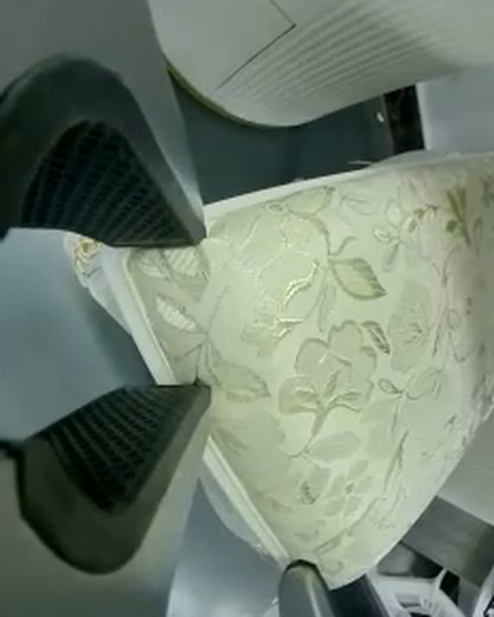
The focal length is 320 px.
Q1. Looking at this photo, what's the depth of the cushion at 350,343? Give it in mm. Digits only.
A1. 112

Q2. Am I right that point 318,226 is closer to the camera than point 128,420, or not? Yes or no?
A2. no

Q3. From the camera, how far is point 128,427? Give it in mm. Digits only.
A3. 87

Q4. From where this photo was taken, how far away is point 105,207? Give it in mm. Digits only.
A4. 86

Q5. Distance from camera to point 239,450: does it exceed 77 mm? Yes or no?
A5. yes

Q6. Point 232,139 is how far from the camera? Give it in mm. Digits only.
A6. 518

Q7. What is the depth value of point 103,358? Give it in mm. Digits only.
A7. 480

